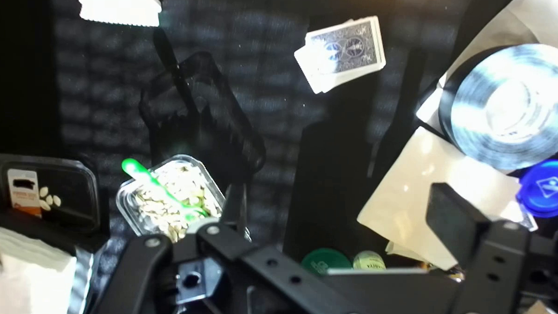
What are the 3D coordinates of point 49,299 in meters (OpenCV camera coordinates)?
(-0.352, 0.219, 0.522)

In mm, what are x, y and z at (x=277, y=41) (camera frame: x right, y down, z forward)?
(-2, -155, 459)

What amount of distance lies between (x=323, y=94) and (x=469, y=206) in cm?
35.7

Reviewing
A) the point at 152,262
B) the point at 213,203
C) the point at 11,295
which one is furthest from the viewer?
the point at 11,295

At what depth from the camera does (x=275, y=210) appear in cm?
53.5

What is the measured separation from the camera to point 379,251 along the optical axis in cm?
53.8

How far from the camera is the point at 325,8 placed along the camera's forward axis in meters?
0.441

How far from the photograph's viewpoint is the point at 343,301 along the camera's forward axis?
75mm

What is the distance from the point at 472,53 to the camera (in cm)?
43.8

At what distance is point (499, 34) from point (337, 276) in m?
0.460

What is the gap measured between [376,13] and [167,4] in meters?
0.276

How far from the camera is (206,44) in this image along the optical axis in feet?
1.537

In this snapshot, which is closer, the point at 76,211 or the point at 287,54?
the point at 287,54

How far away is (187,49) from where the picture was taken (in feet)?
1.551

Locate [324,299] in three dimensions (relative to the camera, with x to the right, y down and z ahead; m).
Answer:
(0.010, 0.031, 0.075)

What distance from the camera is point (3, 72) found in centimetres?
50.8

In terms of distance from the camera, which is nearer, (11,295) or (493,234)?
(493,234)

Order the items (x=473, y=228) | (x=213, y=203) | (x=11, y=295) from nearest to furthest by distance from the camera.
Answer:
(x=473, y=228), (x=213, y=203), (x=11, y=295)

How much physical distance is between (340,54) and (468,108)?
172 millimetres

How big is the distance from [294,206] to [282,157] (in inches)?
3.18

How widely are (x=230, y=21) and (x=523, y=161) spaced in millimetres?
418

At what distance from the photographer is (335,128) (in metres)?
0.487

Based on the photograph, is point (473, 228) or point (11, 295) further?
point (11, 295)
